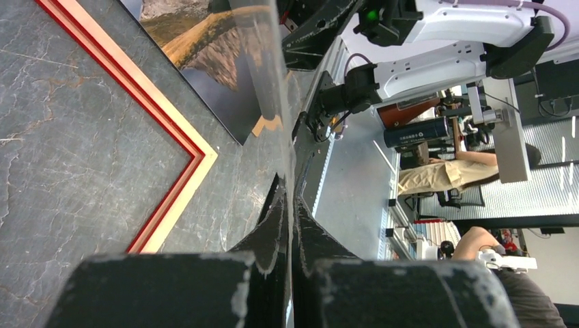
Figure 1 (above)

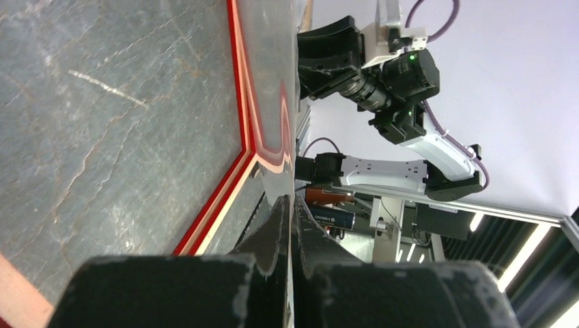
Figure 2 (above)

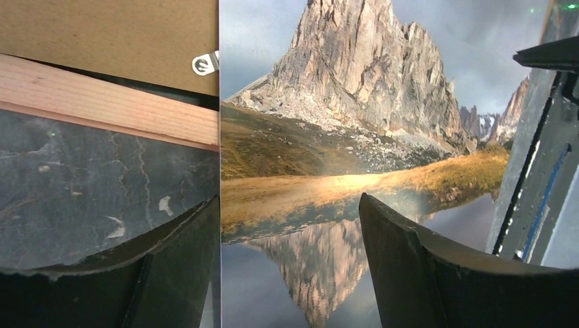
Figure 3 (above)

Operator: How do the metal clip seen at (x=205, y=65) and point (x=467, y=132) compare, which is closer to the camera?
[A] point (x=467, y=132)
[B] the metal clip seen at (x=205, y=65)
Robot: B
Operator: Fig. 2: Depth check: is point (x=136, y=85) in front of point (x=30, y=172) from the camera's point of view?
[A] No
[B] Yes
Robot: A
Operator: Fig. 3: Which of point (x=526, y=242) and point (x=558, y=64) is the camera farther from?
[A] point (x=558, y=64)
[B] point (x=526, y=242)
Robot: B
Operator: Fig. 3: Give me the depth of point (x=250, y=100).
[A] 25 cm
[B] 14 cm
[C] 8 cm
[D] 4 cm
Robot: B
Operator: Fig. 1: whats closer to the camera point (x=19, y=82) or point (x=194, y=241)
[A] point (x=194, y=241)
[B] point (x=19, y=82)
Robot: B
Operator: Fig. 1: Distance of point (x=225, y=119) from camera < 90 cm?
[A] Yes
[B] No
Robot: A
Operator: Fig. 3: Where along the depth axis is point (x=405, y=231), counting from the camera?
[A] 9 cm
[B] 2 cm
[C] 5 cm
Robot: A
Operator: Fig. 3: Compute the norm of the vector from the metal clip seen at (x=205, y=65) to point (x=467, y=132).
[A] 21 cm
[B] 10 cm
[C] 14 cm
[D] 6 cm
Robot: A
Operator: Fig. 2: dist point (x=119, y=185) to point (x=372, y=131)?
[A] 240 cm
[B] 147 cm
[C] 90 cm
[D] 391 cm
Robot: C
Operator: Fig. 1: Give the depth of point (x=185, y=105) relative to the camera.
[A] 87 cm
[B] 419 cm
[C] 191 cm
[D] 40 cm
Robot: D
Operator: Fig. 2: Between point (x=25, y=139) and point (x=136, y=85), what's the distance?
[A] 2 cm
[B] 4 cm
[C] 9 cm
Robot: C
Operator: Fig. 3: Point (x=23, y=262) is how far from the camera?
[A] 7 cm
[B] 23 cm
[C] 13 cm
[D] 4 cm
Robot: C
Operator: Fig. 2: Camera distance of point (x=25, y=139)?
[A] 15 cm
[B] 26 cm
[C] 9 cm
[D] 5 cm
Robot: A
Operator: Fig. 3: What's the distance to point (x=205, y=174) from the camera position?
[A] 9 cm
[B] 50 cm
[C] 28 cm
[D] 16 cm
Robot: D
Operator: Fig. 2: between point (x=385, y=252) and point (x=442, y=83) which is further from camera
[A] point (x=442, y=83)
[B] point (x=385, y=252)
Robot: B
